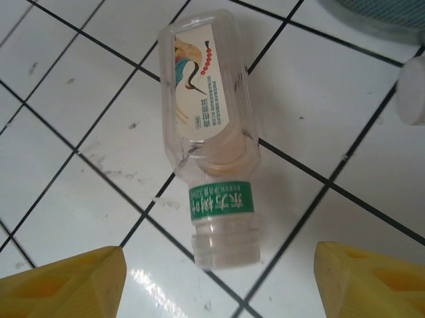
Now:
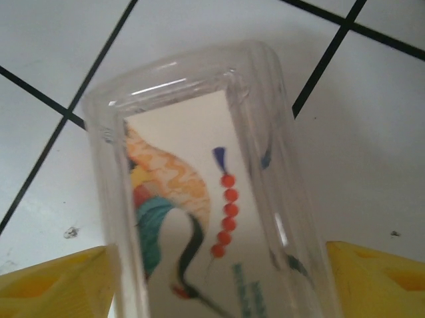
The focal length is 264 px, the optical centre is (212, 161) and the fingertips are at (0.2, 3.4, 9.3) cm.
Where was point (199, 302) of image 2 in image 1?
[195, 89]
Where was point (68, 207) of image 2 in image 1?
[131, 113]
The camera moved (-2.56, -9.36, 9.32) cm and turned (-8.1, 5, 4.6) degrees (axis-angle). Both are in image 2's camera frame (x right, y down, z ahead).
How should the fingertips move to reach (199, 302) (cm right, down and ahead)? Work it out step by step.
Match in image 1: (195, 89)
Lens distortion: small
Without the rotation = (195, 89) rotated by (8.1, -5, -4.6) degrees = (163, 49)
Disparity in y = 49 − 302 = -253 px
Pixels from centre = 49 − 161 = -112 px
Depth = (focal length × move down − pixels from centre × move ahead) ÷ disparity = (264 × (-9.36) − (-112) × 9.32) ÷ (-253) = (-2471.04 − (-1043.84)) ÷ (-253) = -1427.2 ÷ (-253) = 5.6 cm
Right of the camera = (x − centre x) × depth ÷ focal length = (199 − 212) × 5.6 ÷ 264 = -0.3 cm
Down from the camera = (y − centre y) × depth ÷ focal length = (302 − 161) × 5.6 ÷ 264 = 3.0 cm
Offset = (right, down, depth) − fingertips = (-0.3, 3.0, 5.6) − (0.2, 3.4, 9.3) = (-0.5, -0.4, -3.7) cm
Between the fingers? no
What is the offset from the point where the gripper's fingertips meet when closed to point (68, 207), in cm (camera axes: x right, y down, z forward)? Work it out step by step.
Match in image 1: (131, 113)
Lens distortion: small
Without the rotation = (131, 113) rotated by (8.1, -5, -4.6) degrees = (96, 79)
Disparity in y = 79 − 207 = -128 px
Pixels from centre = 79 − 161 = -82 px
Depth = (focal length × move down − pixels from centre × move ahead) ÷ disparity = (264 × (-9.36) − (-82) × 9.32) ÷ (-128) = (-2471.04 − (-764.24)) ÷ (-128) = -1706.8 ÷ (-128) = 13.3 cm
Right of the camera = (x − centre x) × depth ÷ focal length = (68 − 212) × 13.3 ÷ 264 = -7.3 cm
Down from the camera = (y − centre y) × depth ÷ focal length = (207 − 161) × 13.3 ÷ 264 = 2.3 cm
Offset = (right, down, depth) − fingertips = (-7.3, 2.3, 13.3) − (0.2, 3.4, 9.3) = (-7.5, -1.1, 4.0) cm
Between the fingers? no
